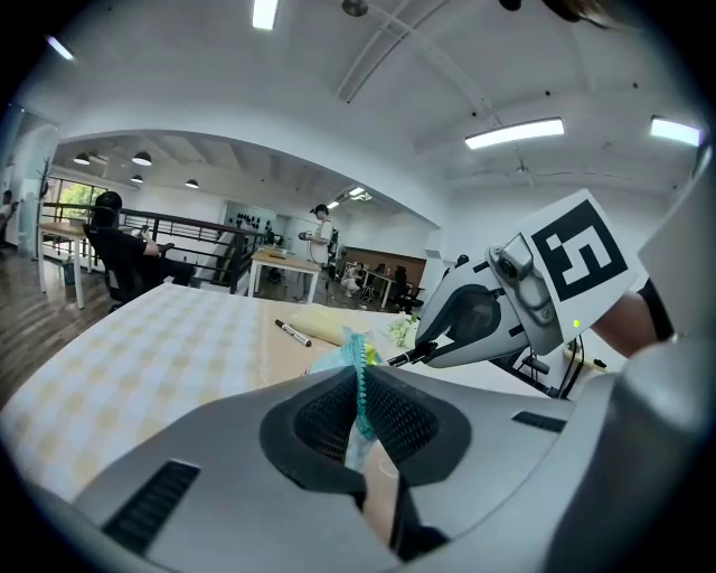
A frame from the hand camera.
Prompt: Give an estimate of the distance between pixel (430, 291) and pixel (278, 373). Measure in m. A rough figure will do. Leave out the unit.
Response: 3.74

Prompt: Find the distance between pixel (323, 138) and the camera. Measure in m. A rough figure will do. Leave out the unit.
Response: 1.99

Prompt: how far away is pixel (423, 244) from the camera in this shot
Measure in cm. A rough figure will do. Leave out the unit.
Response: 389

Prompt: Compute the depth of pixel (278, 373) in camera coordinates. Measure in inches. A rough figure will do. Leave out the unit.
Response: 11

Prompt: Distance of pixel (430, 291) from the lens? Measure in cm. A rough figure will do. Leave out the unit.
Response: 358

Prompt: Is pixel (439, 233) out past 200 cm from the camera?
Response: yes

